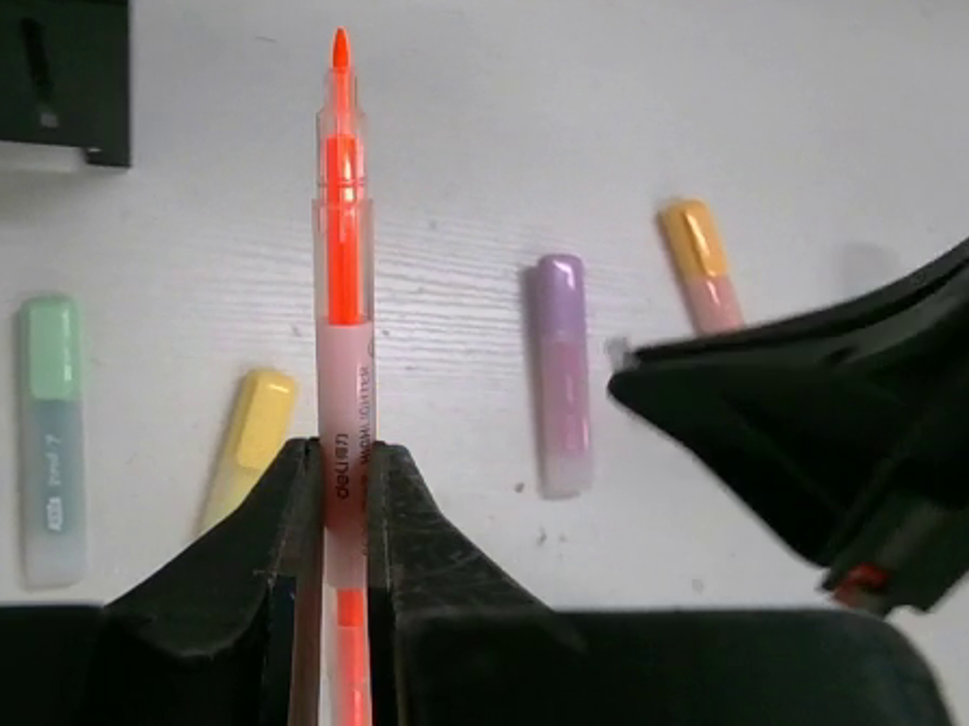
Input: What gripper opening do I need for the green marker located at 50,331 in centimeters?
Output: About 2.4 cm
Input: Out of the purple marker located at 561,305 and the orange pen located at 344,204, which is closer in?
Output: The orange pen
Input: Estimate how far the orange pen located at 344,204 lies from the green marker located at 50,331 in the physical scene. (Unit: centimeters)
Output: About 25.8 cm
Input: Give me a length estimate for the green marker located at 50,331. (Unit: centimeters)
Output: About 12.0 cm
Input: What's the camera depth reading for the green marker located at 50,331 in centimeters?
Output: About 35.3 cm
